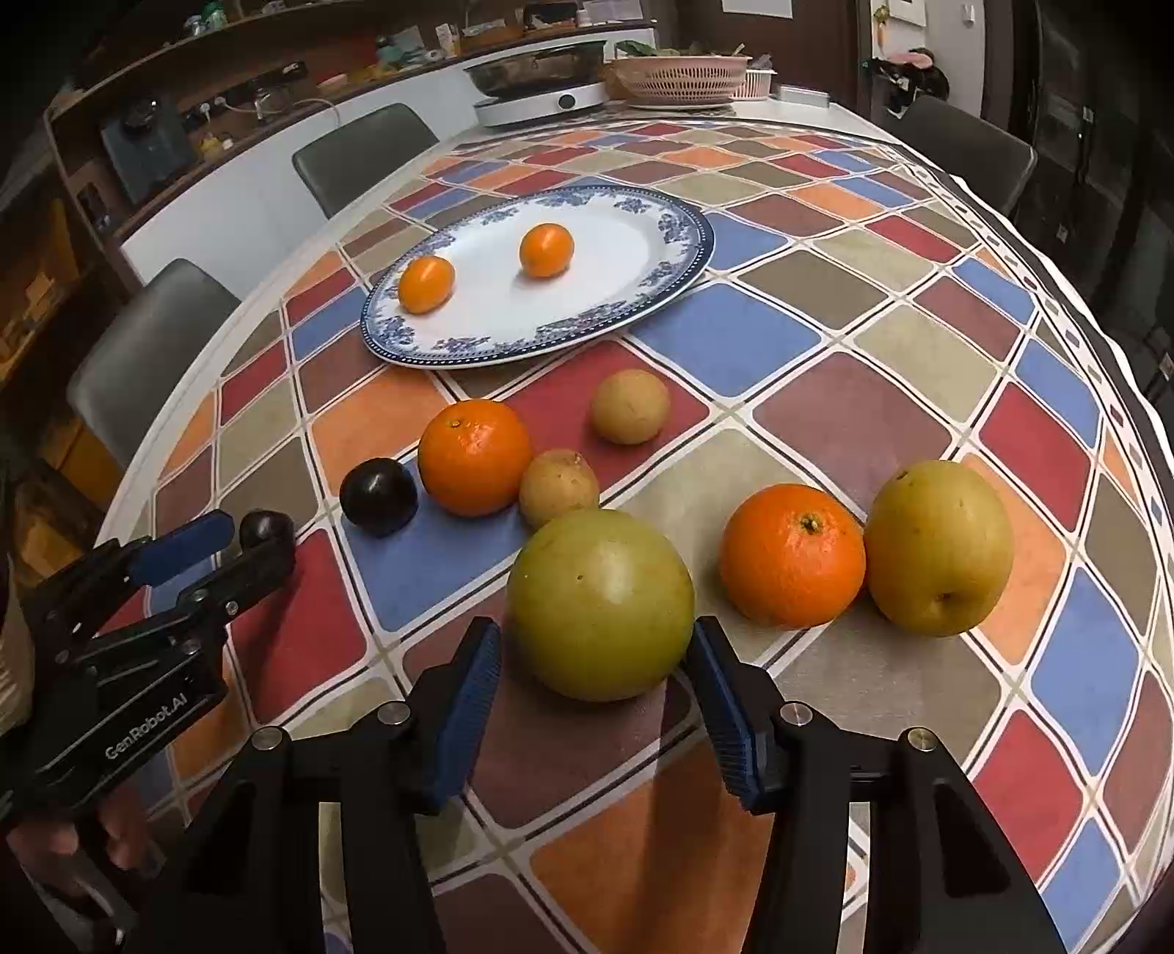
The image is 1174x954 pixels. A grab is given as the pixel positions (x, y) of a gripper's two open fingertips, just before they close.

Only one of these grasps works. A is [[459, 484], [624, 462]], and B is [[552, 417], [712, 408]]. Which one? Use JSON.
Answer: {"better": "B", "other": "misses"}

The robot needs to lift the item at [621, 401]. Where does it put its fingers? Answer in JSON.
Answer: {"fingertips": [[565, 423], [699, 426]]}

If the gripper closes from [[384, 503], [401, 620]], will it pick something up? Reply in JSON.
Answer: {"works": false, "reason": "finger_hits_object"}

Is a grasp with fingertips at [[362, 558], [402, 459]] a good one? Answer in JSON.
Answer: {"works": true}

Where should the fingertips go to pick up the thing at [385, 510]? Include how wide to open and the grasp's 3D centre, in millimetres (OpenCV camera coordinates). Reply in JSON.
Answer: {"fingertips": [[336, 536], [444, 469]], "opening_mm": 52, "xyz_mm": [-79, -1, 161]}

